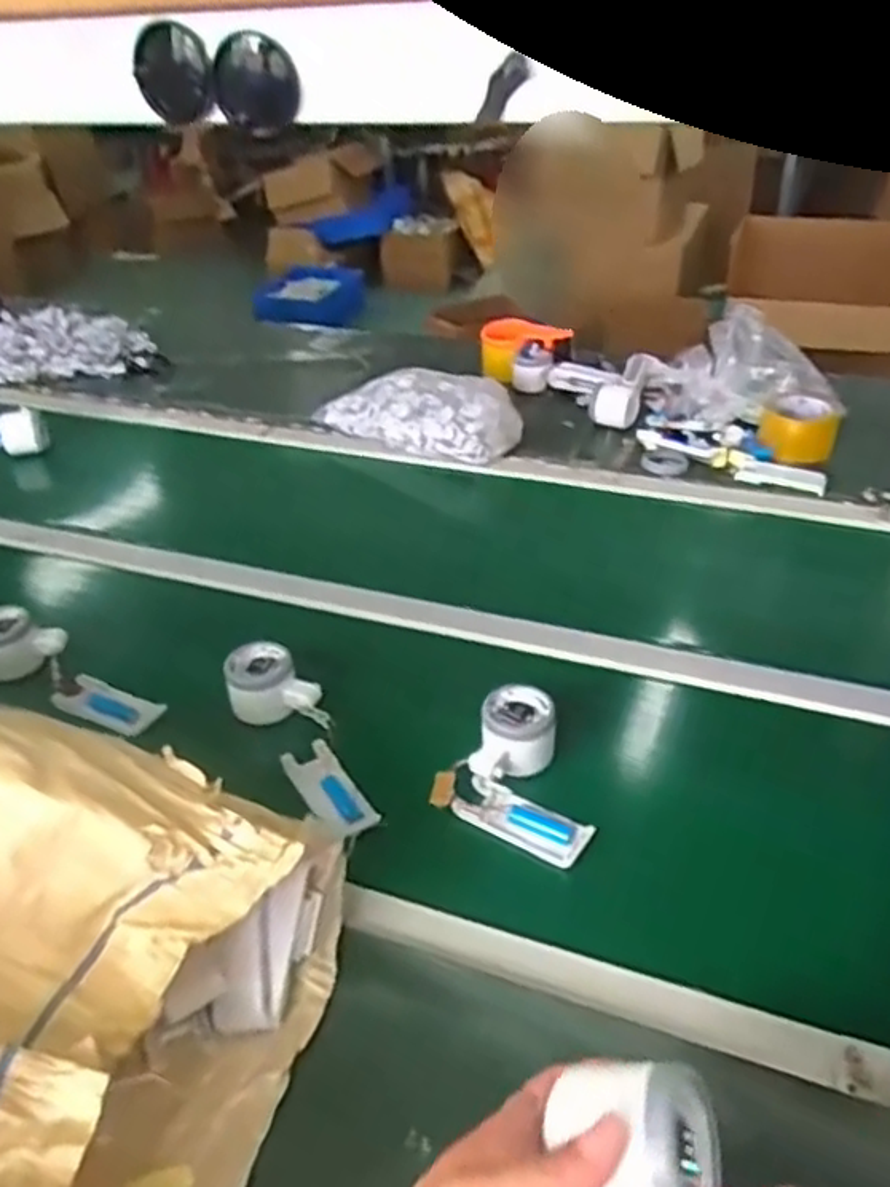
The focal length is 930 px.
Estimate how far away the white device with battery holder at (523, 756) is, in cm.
72.3
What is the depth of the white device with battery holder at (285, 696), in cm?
76.8
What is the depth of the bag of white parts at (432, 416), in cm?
128.0
